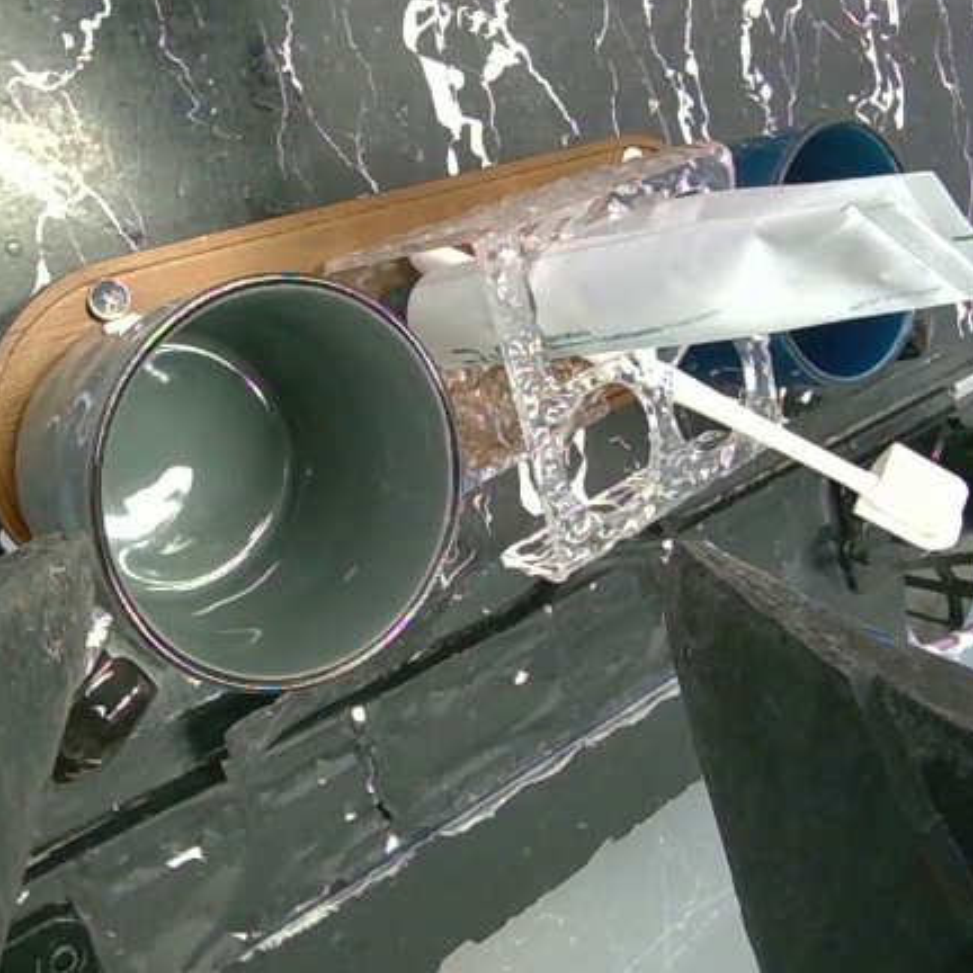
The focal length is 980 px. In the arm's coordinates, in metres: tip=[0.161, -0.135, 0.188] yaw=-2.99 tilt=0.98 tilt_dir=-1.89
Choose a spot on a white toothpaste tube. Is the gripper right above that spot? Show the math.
White toothpaste tube: at (715, 264)
Spot straight below the gripper: (57, 479)
Error right in the image ≈ 0.092 m
Error up in the image ≈ 0.053 m
Image right, in the arm's axes = (cos(yaw), sin(yaw)) = (cos(-2.99), sin(-2.99)) = (-0.989, -0.151)
Image up, in the arm's axes = (-sin(yaw), cos(yaw)) = (0.151, -0.989)
Move = error right × image right + error up × image up = 0.092 × (-0.989, -0.151) + 0.053 × (0.151, -0.989) = (-0.083, -0.066) m
New position = tip + move = (0.161, -0.135) + (-0.083, -0.066) = (0.078, -0.201) m
Distance to move = √((-0.083)² + (-0.066)²) = 0.106 m
Lined up (within 0.02 m)? 0.106 ≥ 0.02, so no
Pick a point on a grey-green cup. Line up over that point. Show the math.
Grey-green cup: at (271, 474)
Spot straight below the gripper: (57, 479)
Error right in the image ≈ 0.053 m
Error up in the image ≈ 0.001 m
Image right, in the arm's axes = (cos(yaw), sin(yaw)) = (cos(-2.99), sin(-2.99)) = (-0.989, -0.151)
Image up, in the arm's axes = (-sin(yaw), cos(yaw)) = (0.151, -0.989)
Move = error right × image right + error up × image up = 0.053 × (-0.989, -0.151) + 0.001 × (0.151, -0.989) = (-0.052, -0.009) m
New position = tip + move = (0.161, -0.135) + (-0.052, -0.009) = (0.109, -0.144) m
Distance to move = √((-0.052)² + (-0.009)²) = 0.053 m
Lined up before moving (within 0.02 m)? 0.053 ≥ 0.02, so no
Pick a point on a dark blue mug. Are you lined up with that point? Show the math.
Dark blue mug: at (832, 156)
Spot straight below the gripper: (57, 479)
Error right in the image ≈ 0.234 m
Error up in the image ≈ 0.108 m
Image right, in the arm's axes = (cos(yaw), sin(yaw)) = (cos(-2.99), sin(-2.99)) = (-0.989, -0.151)
Image up, in the arm's axes = (-sin(yaw), cos(yaw)) = (0.151, -0.989)
Move = error right × image right + error up × image up = 0.234 × (-0.989, -0.151) + 0.108 × (0.151, -0.989) = (-0.215, -0.142) m
New position = tip + move = (0.161, -0.135) + (-0.215, -0.142) = (-0.054, -0.277) m
Distance to move = √((-0.215)² + (-0.142)²) = 0.258 m
Lined up (within 0.02 m)? 0.258 ≥ 0.02, so no
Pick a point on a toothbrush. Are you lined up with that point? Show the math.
Toothbrush: at (805, 458)
Spot straight below the gripper: (57, 479)
Error right in the image ≈ 0.186 m
Error up in the image ≈ 0.006 m
Image right, in the arm's axes = (cos(yaw), sin(yaw)) = (cos(-2.99), sin(-2.99)) = (-0.989, -0.151)
Image up, in the arm's axes = (-sin(yaw), cos(yaw)) = (0.151, -0.989)
Move = error right × image right + error up × image up = 0.186 × (-0.989, -0.151) + 0.006 × (0.151, -0.989) = (-0.183, -0.034) m
New position = tip + move = (0.161, -0.135) + (-0.183, -0.034) = (-0.022, -0.169) m
Distance to move = √((-0.183)² + (-0.034)²) = 0.186 m
Lined up (within 0.02 m)? 0.186 ≥ 0.02, so no
